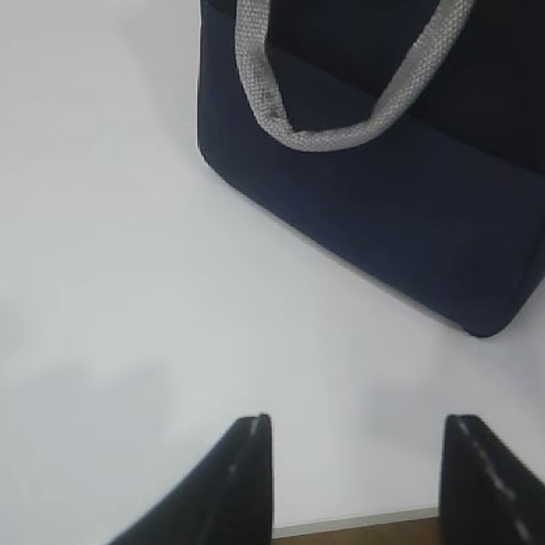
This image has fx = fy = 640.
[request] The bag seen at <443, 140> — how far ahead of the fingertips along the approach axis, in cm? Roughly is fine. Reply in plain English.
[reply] The remaining forward travel before the fingers are even with the bag seen at <443, 140> is 18 centimetres.
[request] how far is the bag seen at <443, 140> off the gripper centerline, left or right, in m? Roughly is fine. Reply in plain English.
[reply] The side offset from the fingertips to the bag seen at <443, 140> works out to 0.04 metres right.
